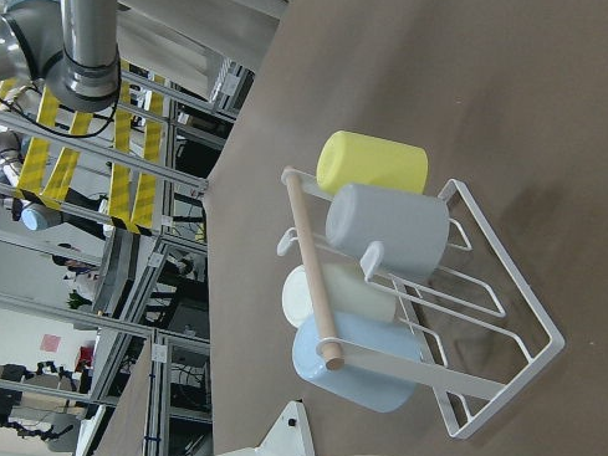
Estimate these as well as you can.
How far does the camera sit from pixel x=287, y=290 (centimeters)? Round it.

51 centimeters, roughly.

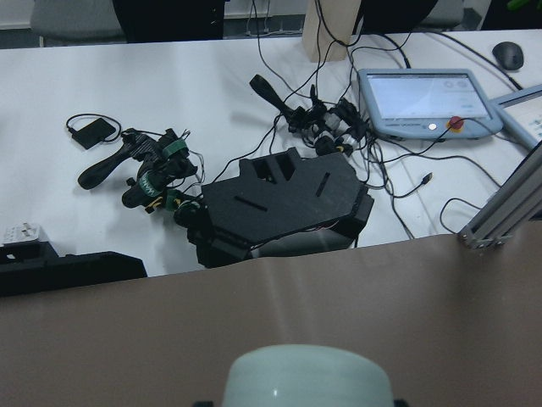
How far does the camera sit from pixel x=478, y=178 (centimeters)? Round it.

83 centimeters, roughly.

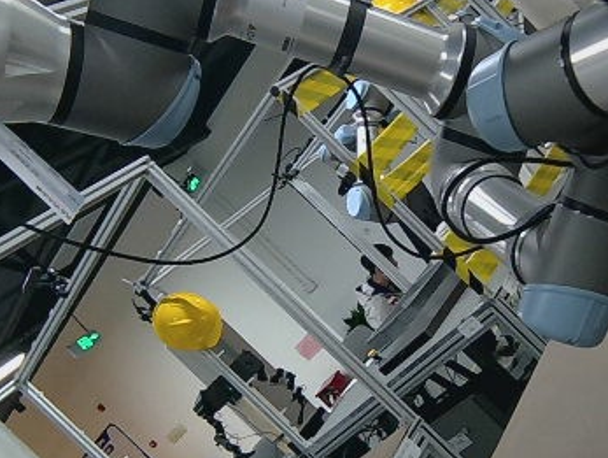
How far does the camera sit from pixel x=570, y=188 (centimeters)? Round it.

69 centimeters, roughly.

